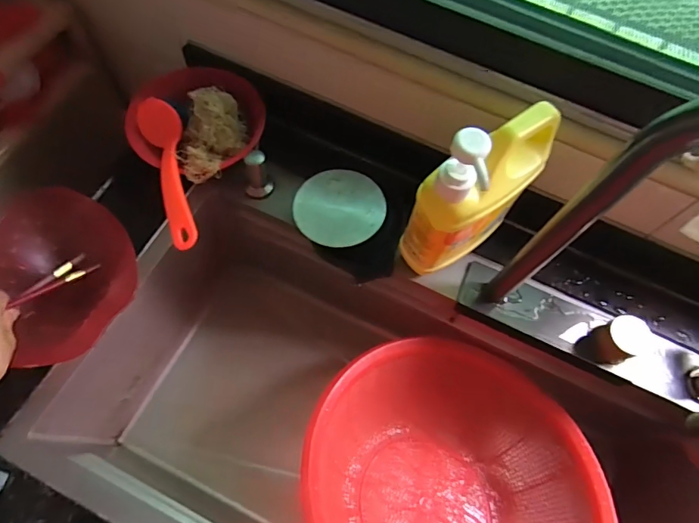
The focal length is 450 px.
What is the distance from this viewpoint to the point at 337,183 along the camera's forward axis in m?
0.570

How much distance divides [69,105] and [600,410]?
931 mm

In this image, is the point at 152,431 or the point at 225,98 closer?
the point at 225,98

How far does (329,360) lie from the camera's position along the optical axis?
70.6 cm

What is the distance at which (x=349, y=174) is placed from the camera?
22.79 inches

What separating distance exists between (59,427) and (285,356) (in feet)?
0.986

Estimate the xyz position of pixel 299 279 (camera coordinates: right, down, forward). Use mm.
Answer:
(-79, 28, 721)

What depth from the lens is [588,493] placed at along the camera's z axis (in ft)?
1.810

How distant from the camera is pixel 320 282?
730mm

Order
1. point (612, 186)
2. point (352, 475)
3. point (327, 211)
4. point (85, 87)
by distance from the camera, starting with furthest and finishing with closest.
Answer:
1. point (85, 87)
2. point (352, 475)
3. point (327, 211)
4. point (612, 186)

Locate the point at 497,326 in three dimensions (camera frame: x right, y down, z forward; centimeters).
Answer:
(19.0, 8.3, 58.0)

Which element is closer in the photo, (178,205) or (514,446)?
(178,205)

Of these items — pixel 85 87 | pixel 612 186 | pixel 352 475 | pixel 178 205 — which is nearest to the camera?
pixel 612 186

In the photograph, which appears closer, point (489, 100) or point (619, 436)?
point (489, 100)

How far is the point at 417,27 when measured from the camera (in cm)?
60.7

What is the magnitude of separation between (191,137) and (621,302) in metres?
0.584

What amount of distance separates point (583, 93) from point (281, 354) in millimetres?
536

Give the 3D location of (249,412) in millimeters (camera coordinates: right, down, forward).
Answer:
(-150, 226, 677)

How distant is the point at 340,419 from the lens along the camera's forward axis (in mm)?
581

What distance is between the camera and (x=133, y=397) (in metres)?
0.635

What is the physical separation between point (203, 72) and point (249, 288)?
1.017 feet

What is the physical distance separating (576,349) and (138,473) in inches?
22.96

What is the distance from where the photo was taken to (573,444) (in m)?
0.582
